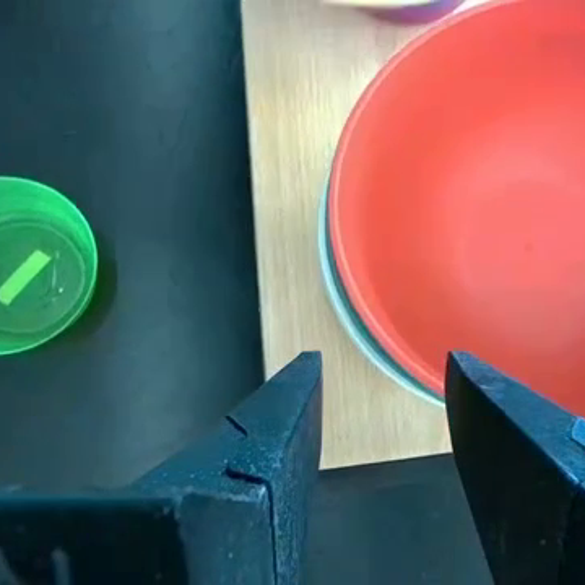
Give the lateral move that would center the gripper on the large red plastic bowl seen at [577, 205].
Right 8.5 centimeters
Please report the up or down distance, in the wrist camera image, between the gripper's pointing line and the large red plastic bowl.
Up 1.3 centimeters
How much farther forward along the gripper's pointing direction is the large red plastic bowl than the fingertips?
12.4 centimeters
